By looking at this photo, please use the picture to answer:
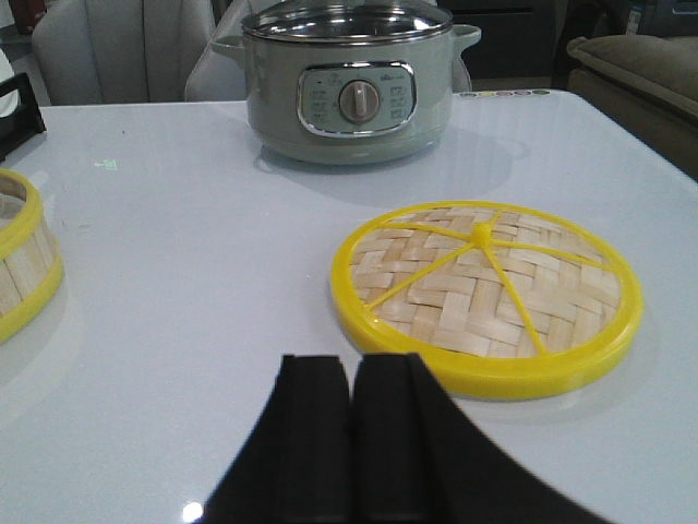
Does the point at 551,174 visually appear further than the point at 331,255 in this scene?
Yes

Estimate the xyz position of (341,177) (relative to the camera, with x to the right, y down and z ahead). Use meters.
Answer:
(-0.004, -0.079, 0.591)

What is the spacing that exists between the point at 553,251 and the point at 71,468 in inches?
13.01

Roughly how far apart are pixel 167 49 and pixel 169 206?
102.0 cm

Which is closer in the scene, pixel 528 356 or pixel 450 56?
pixel 528 356

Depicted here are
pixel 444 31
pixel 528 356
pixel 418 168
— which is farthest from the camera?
pixel 418 168

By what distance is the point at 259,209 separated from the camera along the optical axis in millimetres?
533

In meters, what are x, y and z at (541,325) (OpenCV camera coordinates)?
(0.121, 0.047, 0.333)

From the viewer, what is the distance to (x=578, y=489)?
0.881 feet

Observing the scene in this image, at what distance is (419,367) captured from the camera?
10.9 cm

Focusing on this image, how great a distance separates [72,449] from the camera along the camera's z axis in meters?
0.296

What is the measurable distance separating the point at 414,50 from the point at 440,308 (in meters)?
0.306

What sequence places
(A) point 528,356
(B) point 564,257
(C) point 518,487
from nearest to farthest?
(C) point 518,487
(A) point 528,356
(B) point 564,257

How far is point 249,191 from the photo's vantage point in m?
0.567

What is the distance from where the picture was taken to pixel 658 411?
0.309 metres

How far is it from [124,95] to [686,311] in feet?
4.772

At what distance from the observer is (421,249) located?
1.296 feet

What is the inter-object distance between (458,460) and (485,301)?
10.88 inches

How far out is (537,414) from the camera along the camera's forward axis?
30.9cm

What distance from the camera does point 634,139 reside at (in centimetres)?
66.7

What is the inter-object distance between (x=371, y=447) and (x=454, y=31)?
598 millimetres

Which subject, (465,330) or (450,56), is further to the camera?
(450,56)

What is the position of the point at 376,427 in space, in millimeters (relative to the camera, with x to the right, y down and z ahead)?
(5, 31, 93)
